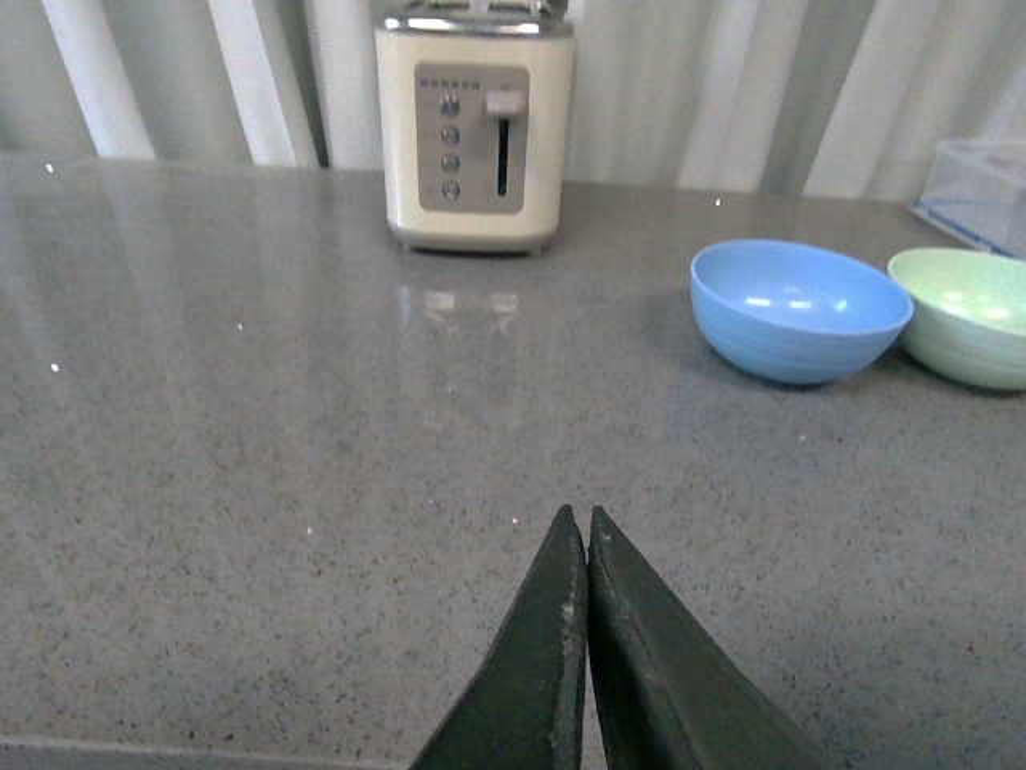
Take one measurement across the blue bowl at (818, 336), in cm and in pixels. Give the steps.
Actual size ≈ 11.6 cm
Edges: (692, 288), (896, 339)
Apparent size = √((896 − 692)² + (339 − 288)²) = 210 px
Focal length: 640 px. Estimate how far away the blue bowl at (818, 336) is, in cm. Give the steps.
Distance from the camera = focal length × actual size ÷ apparent size = 640 × 11.6 ÷ 210 = 35.4 cm
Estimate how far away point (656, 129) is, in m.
0.746
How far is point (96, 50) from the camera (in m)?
0.695
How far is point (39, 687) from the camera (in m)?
0.220
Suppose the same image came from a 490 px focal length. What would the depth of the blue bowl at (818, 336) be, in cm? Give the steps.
Distance from the camera = focal length × actual size ÷ apparent size = 490 × 11.6 ÷ 210 = 27.1 cm
